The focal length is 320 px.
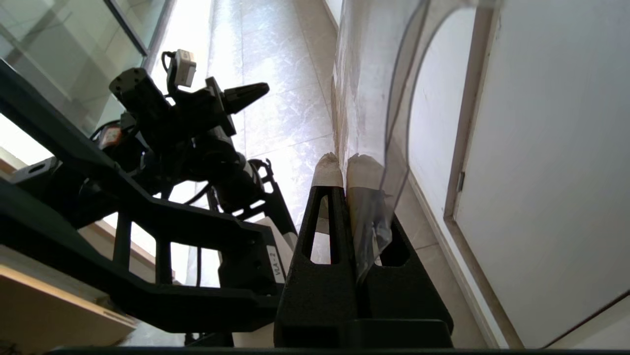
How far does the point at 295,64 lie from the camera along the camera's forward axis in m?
2.643

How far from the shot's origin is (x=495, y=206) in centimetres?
88.9

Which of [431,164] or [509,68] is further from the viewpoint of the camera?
[431,164]

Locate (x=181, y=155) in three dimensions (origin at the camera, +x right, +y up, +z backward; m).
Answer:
(-0.211, 0.038, -0.496)

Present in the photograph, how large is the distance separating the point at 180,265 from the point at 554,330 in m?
1.443

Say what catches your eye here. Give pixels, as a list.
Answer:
- sleeve (366, 98)

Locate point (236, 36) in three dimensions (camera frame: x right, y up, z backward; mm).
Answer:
(-836, 1475, -3295)

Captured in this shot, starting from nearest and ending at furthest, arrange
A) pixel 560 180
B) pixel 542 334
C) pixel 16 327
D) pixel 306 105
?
pixel 560 180 → pixel 542 334 → pixel 16 327 → pixel 306 105

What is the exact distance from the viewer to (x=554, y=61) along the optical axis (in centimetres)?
52.8

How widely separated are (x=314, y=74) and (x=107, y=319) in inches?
79.05

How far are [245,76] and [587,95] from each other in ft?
8.417

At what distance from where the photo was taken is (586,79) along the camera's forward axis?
48.0 centimetres

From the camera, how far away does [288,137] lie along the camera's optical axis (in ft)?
6.943

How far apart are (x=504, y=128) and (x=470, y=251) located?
61.4 centimetres

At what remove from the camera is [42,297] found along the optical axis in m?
1.034

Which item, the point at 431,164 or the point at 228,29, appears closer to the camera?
the point at 431,164

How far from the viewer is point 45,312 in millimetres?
1069

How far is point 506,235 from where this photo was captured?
2.880ft
